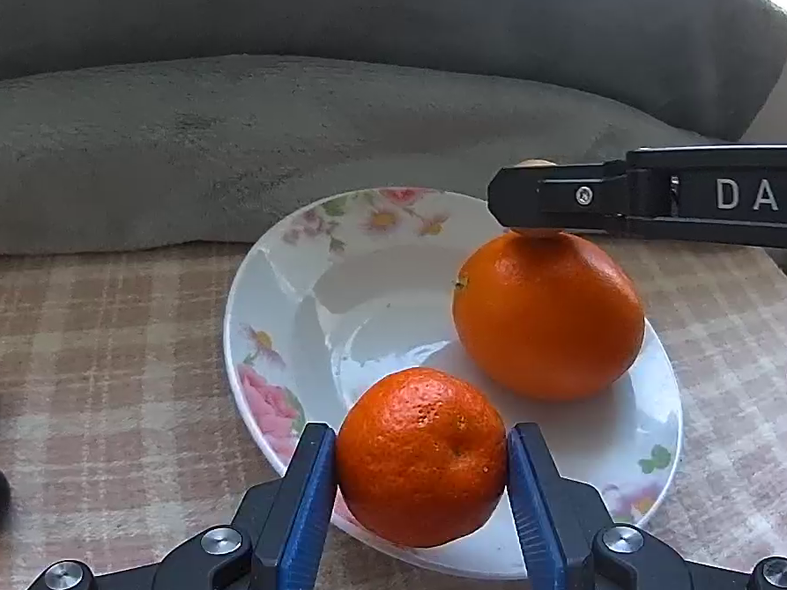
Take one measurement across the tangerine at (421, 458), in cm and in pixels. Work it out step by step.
Real size ≈ 4.1 cm
Edge pixels: (421, 367), (421, 548)
Apparent size = 548 − 367 = 181 px
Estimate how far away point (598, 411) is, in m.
0.21
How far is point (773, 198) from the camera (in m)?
0.08
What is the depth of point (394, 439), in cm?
11.0
